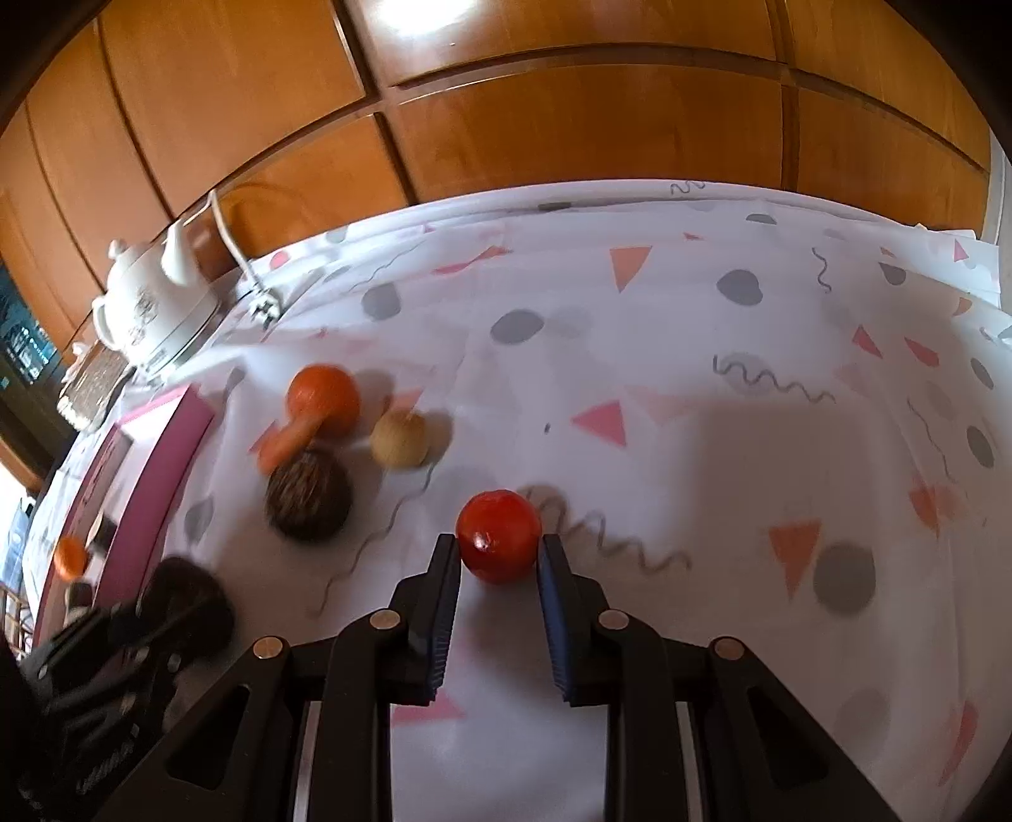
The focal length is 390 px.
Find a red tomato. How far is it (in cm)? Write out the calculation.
Position in the image: (497, 526)
Endpoints: (498, 490), (498, 583)
Apparent size = 583 - 490 = 93 px
Physical size ~ 2.9 cm
Depth = focal length * physical size / apparent size = 390 * 2.9 / 93 = 12.2 cm
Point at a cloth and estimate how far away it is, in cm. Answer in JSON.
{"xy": [750, 398], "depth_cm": 15.0}
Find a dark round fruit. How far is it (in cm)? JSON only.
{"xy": [307, 503], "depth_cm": 14.3}
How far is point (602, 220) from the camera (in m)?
0.272
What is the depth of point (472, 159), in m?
0.299
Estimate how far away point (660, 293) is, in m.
0.201
